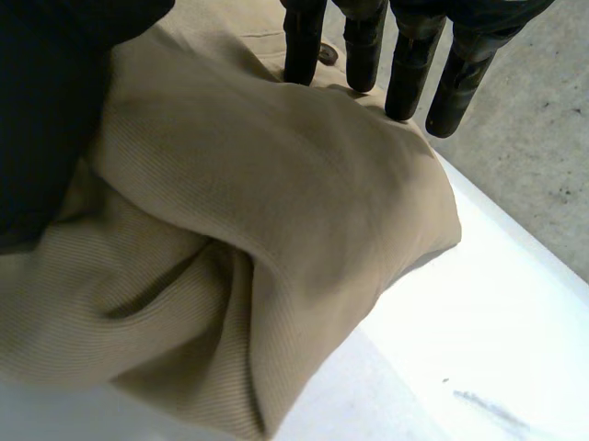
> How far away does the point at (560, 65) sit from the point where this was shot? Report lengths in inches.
20.5 inches
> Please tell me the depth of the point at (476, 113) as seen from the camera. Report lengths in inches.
23.3 inches
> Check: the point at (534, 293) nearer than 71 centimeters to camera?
yes
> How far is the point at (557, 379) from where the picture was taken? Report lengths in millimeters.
206 millimeters
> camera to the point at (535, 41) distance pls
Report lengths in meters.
0.536 meters
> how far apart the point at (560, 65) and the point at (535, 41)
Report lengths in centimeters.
5.2 centimeters
